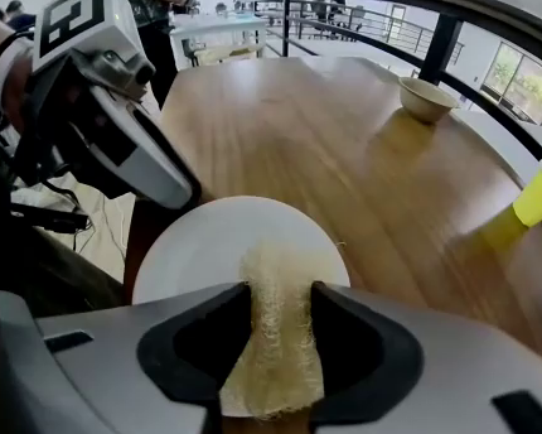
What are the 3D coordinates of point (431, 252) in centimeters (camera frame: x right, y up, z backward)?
(14.5, -3.7, -14.3)

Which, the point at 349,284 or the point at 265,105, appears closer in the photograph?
the point at 349,284

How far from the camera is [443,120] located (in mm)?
262

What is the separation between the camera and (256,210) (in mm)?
160

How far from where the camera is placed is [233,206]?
0.531ft

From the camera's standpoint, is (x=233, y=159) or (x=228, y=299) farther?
(x=233, y=159)

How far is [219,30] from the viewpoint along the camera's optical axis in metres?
1.067

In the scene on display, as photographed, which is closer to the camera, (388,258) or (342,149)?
(388,258)

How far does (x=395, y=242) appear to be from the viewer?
5.95 inches

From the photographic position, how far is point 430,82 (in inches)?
14.12

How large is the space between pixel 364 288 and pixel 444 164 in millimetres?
217

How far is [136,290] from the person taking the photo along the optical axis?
0.128 m

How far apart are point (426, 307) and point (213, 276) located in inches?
6.58

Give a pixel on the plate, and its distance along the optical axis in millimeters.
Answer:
(203,244), 147 millimeters

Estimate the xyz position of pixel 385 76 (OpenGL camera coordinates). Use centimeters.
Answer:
(30.1, 36.0, -36.9)

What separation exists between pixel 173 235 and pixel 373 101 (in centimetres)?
37.7

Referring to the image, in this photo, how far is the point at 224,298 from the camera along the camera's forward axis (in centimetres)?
9.3

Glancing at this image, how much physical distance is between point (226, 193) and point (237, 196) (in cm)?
1.2
